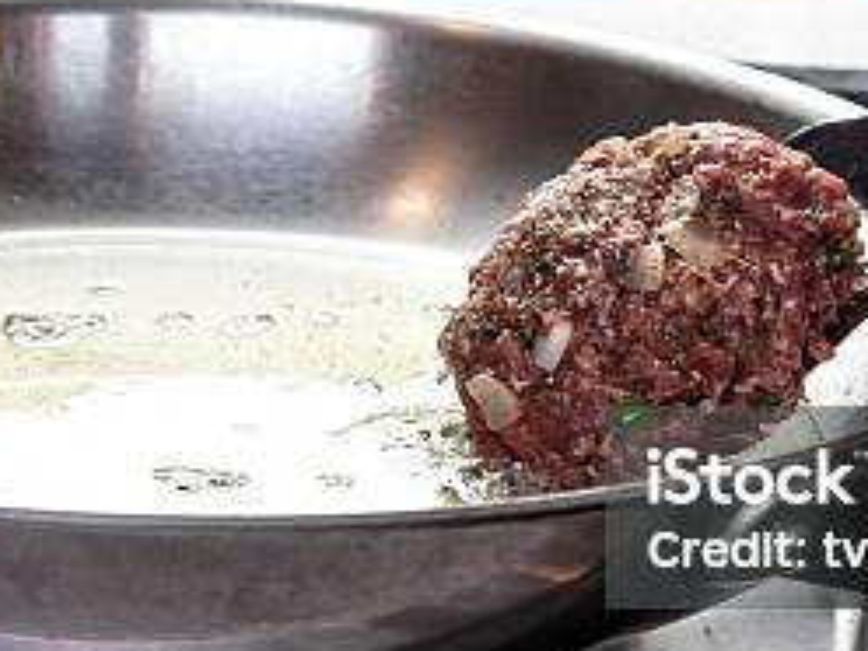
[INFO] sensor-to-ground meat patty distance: 108.3 cm
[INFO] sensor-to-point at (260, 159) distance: 132.1 cm
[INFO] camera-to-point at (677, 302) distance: 108.3 cm
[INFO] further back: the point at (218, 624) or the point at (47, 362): the point at (47, 362)
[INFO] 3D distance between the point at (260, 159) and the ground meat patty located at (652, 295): 25.7 cm
